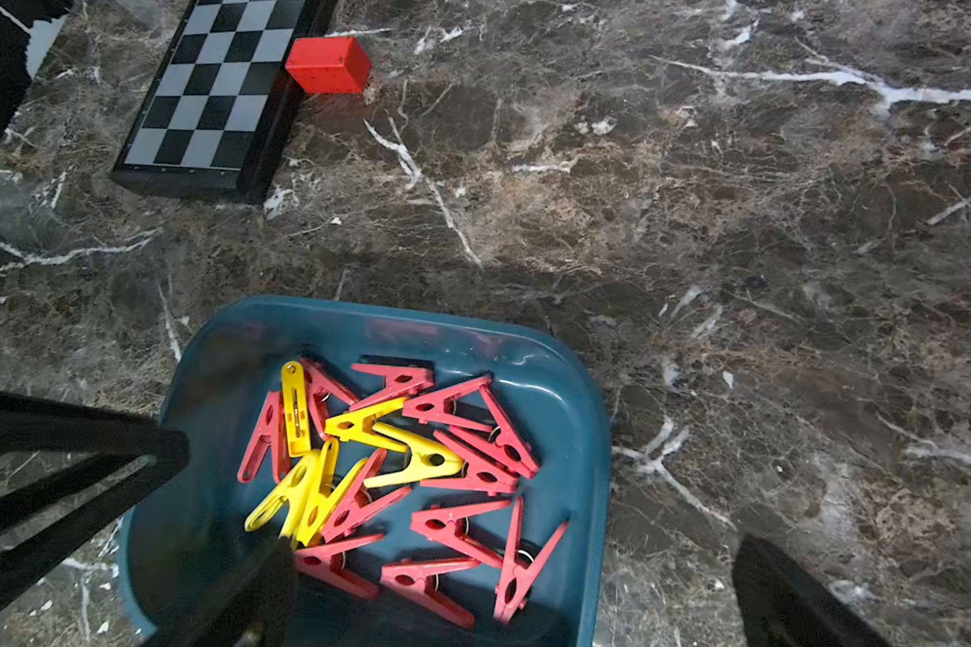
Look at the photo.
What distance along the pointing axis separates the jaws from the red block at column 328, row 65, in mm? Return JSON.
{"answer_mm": 332}
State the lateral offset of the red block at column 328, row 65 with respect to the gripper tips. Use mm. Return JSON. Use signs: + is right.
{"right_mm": -148}
